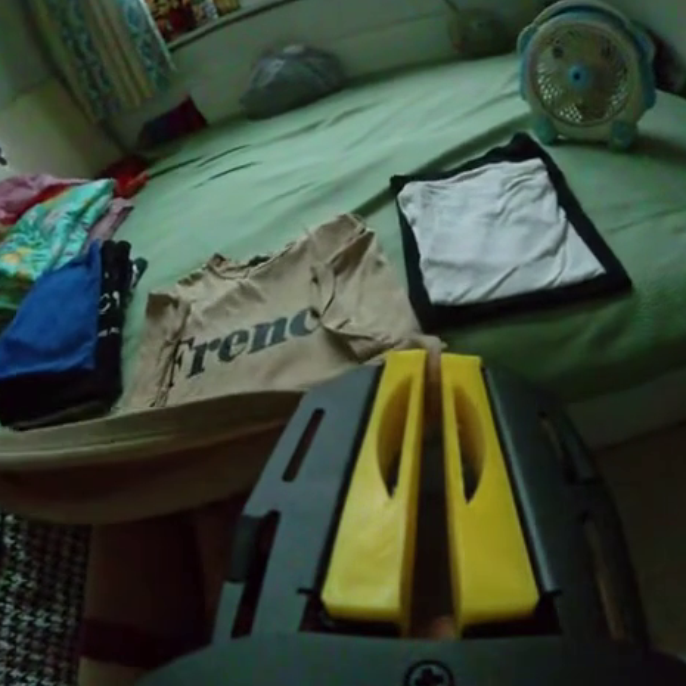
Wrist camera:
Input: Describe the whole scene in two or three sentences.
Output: A bed with a green cover has clothes laid out on it, including a beige shirt with dark lettering, a white and black folded stack, and a pile of colorful garments on the left. A small fan stands toward the back right, and a patterned curtain hangs in the upper left. A gripper with yellow and dark gray jaws reaches in from the bottom.
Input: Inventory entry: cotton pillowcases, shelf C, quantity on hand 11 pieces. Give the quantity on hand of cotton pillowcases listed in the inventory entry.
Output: The entry lists 11 pieces of cotton pillowcases on hand.
Input: Does the camera see pixel (679, 430) at a greater distance than the small fan at (587, 68)? Format: JSON
Output: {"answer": true}
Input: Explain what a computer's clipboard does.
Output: The clipboard temporarily holds data you copy or cut so that you can paste it somewhere else.
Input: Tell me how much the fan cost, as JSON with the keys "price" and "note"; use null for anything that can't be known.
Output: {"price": null, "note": "The photo can't show what the fan cost."}
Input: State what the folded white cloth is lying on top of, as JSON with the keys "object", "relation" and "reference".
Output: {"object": "folded white cloth", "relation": "on top of", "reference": "folded black cloth"}
